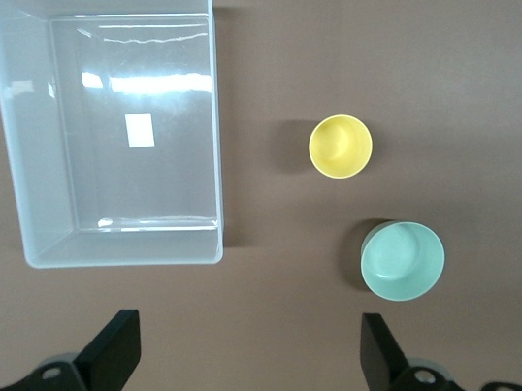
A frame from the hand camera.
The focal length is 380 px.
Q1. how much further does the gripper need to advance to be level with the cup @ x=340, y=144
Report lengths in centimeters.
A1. 37.8 centimeters.

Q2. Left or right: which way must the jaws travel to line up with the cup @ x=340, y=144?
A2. Pretty sure it's right.

